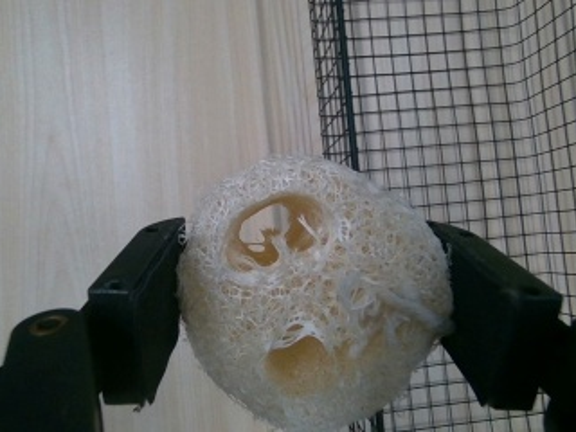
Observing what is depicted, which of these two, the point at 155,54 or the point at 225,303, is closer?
the point at 225,303

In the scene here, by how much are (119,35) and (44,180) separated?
0.354 ft

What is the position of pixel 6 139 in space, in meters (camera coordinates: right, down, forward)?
(-0.181, -0.049, 0.239)

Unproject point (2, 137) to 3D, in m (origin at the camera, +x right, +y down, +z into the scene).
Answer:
(-0.184, -0.050, 0.239)

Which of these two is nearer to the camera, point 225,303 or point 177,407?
point 225,303

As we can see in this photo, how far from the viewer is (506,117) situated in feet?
0.905

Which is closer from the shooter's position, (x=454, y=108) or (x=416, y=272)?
(x=416, y=272)

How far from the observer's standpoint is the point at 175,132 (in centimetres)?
25.2

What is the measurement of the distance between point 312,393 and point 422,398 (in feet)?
0.702

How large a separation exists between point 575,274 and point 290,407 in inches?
10.81

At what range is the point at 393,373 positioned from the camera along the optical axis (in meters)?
0.082

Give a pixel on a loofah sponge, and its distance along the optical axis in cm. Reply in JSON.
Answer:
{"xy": [315, 290], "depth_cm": 7.8}

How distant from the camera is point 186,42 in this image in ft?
0.841

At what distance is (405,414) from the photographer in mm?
257

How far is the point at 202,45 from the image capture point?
25.7 cm

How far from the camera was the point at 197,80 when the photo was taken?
25.5 cm

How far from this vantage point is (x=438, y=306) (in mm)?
84

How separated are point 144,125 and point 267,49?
0.096m
